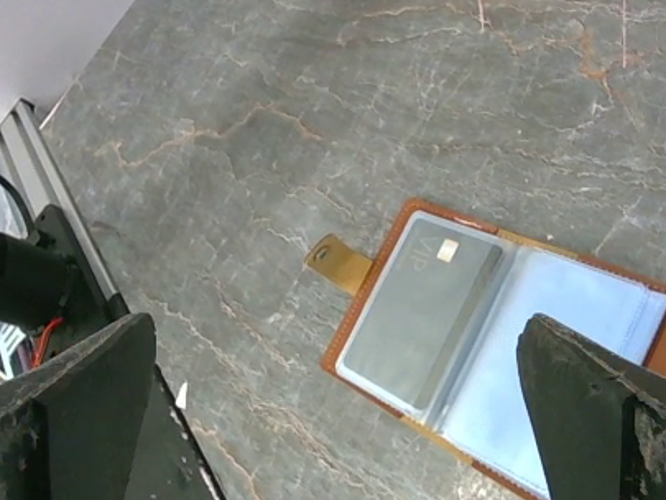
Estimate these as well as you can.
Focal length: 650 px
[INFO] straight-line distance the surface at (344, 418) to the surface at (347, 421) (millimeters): 3
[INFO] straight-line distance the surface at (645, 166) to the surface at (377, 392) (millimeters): 162
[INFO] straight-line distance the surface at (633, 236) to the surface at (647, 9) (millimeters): 121
